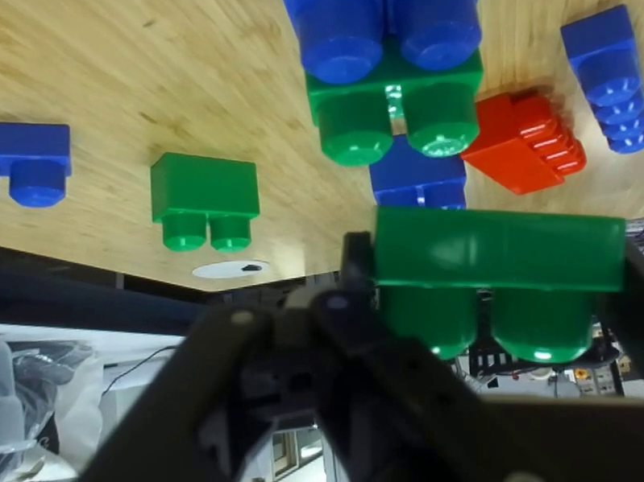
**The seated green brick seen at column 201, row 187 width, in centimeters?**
Around 6.6 centimeters.

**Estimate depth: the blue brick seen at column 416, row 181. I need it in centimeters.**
Around 39.0 centimeters.

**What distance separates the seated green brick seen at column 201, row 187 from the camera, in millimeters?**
Around 375 millimeters.

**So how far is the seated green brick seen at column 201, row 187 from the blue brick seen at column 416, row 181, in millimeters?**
Around 137 millimeters.

